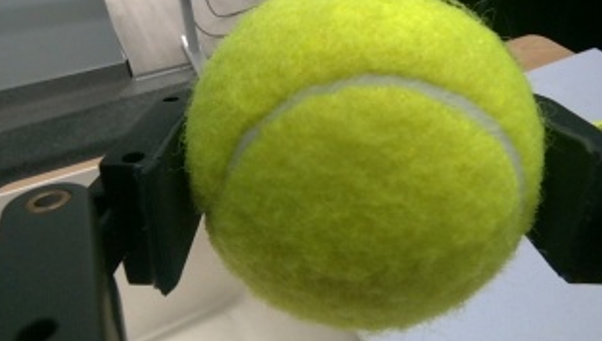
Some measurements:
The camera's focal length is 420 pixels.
I'm wondering how far the spot at pixel 162,234 is from the spot at pixel 349,113. Answer in millimetres. 45
How far away from the viewer does the spot at pixel 261,165 sit, in millimetres? 71
Estimate the distance between the camera and the spot at pixel 562,31. Answer in millimetres. 1327
What's the 3D distance the spot at pixel 261,165 to the spot at pixel 286,100, in millimetres? 12
The spot at pixel 225,317 is how far from the camera, in millimetres? 309
How much distance separates the camera from the spot at pixel 355,317, in millimetres? 80
How far apart, point to point, are the spot at pixel 562,31 and the spot at pixel 355,317, in millimetres? 1600
how far away is the spot at pixel 162,234 from the camera in this shot
Answer in millimetres. 83
